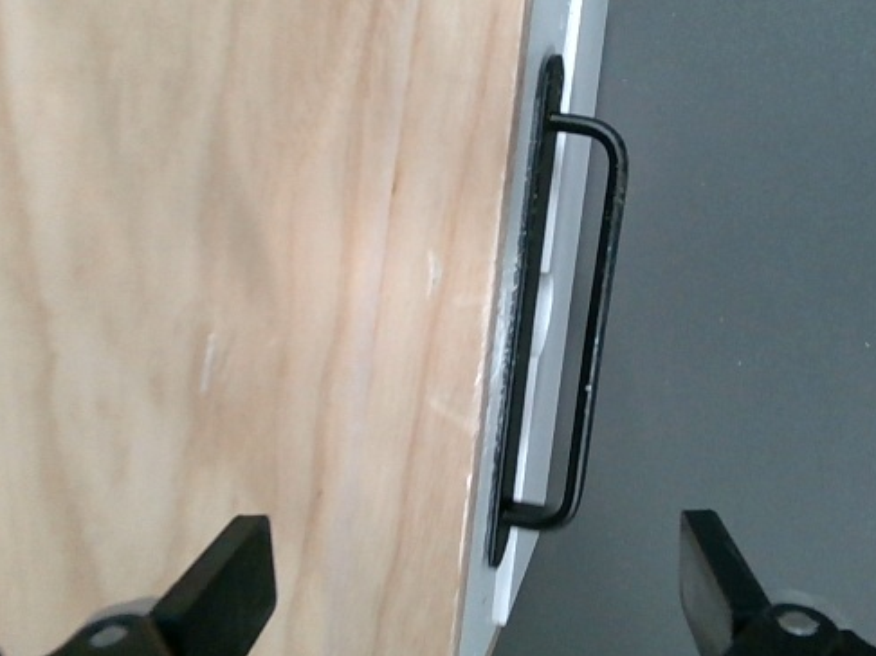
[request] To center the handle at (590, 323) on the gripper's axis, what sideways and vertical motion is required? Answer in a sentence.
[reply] Aligning the claw with the handle at (590, 323) in the end effector's frame takes 3.6 centimetres right and 4.2 centimetres up.
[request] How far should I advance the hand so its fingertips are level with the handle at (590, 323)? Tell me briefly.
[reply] 10.5 centimetres from the fingertips.
